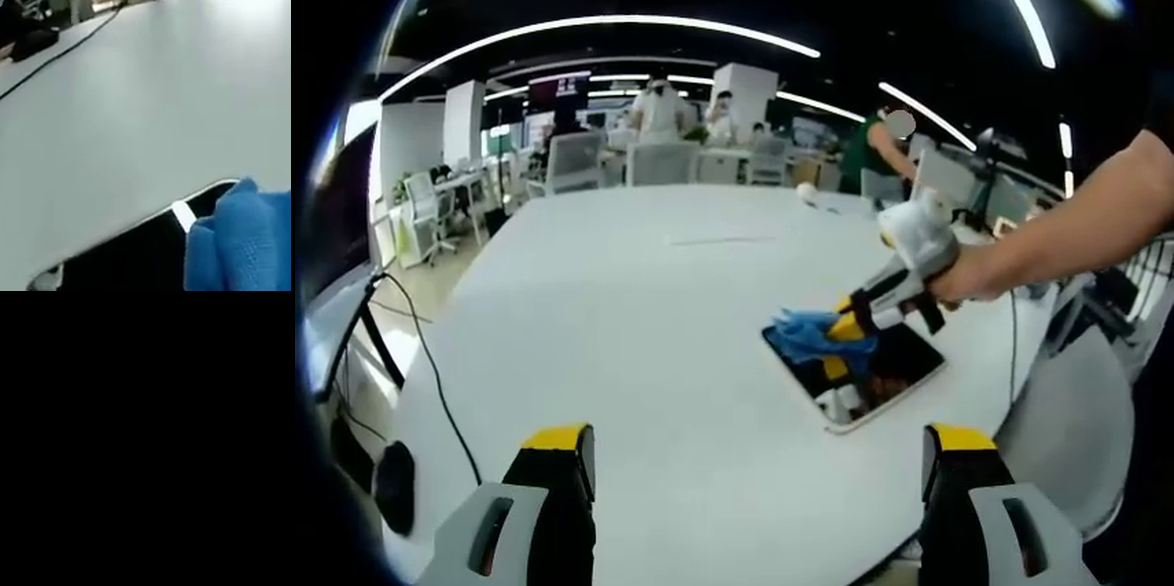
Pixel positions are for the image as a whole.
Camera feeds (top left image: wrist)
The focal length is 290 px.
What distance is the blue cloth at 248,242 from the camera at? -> Estimated at 109 millimeters.
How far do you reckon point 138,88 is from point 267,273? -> Around 226 millimeters, point to point.
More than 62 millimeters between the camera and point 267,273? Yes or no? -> yes
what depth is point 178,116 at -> Maybe 238 millimeters.
